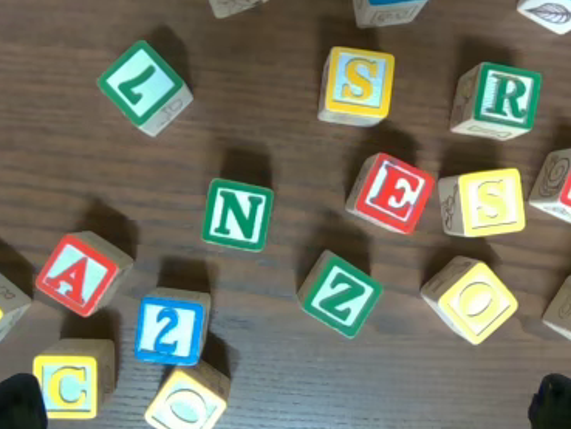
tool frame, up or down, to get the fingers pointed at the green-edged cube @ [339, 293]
Down
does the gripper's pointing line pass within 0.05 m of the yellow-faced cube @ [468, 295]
Nope
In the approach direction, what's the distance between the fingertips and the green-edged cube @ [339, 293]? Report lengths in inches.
About 5.0 in
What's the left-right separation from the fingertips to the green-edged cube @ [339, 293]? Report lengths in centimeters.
Right 2.7 cm
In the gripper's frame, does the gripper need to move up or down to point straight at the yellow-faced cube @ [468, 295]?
Down
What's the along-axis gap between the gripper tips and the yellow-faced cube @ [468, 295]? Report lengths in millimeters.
About 130 mm
